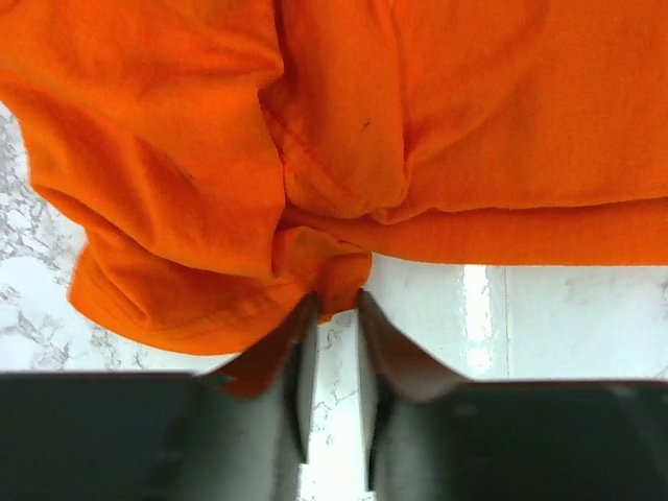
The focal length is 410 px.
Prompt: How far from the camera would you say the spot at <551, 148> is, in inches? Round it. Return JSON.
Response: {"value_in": 5}

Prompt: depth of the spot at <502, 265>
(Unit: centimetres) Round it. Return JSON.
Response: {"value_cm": 13}

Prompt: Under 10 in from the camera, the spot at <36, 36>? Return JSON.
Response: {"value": true}

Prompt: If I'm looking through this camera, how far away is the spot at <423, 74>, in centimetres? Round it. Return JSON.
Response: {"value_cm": 11}

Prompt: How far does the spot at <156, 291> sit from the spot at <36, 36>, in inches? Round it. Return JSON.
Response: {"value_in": 3}

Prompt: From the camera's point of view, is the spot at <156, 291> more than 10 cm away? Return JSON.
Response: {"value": true}

